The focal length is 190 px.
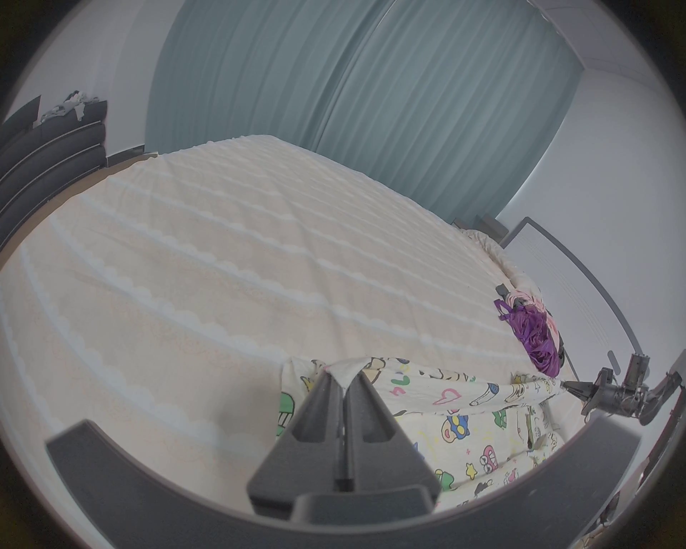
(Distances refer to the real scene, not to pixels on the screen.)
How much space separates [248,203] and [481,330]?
0.536 meters

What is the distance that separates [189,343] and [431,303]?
0.354 meters

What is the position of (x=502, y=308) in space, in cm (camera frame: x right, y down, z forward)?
(52.3, 11.2, 48.4)

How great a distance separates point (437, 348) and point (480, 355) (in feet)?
0.404

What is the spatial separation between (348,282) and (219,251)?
17.5 cm

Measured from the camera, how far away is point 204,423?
0.088 m

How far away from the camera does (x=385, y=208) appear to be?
0.635 metres

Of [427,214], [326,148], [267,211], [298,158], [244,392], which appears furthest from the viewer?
[326,148]

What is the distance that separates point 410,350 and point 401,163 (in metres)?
1.365

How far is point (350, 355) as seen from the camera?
18.2cm

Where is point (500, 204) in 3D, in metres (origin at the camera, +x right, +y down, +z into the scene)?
(1.488, -0.656, 1.347)

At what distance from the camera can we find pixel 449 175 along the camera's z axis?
3.956 feet

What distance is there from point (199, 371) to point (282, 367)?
0.068 m

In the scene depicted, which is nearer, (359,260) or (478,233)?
(359,260)

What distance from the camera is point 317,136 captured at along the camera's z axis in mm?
1075

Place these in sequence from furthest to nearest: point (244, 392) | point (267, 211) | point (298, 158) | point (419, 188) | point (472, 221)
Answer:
point (472, 221) > point (419, 188) > point (298, 158) > point (267, 211) > point (244, 392)

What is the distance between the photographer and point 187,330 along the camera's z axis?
126mm

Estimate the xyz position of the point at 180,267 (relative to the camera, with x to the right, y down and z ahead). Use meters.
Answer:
(-0.173, -0.007, 0.160)

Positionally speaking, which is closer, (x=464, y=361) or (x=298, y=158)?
(x=464, y=361)

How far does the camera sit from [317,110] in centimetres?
96.2

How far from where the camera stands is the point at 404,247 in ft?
1.499

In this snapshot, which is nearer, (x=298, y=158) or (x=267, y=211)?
(x=267, y=211)

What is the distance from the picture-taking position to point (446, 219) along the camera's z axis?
1.514m
